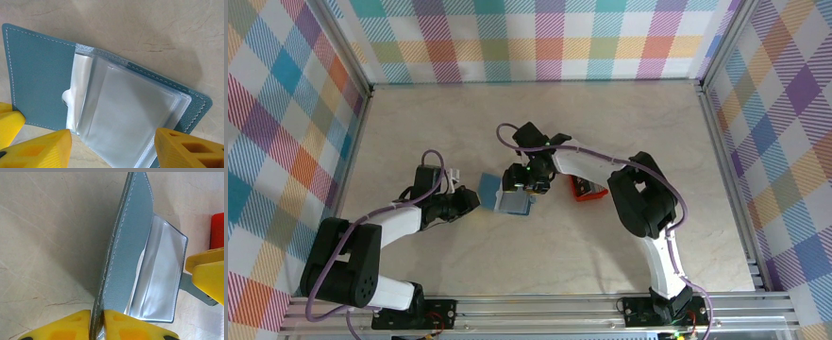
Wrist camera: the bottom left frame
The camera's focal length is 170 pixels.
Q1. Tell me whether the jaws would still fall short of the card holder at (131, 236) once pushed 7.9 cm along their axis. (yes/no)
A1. no

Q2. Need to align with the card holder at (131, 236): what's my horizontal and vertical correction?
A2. right 2.2 cm / up 3.5 cm

